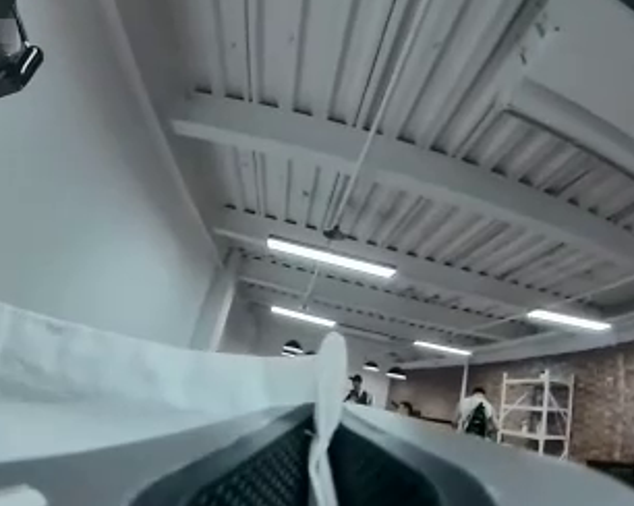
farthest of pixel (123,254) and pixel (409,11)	Pixel (123,254)
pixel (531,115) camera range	1.3 m
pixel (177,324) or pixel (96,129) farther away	Pixel (177,324)
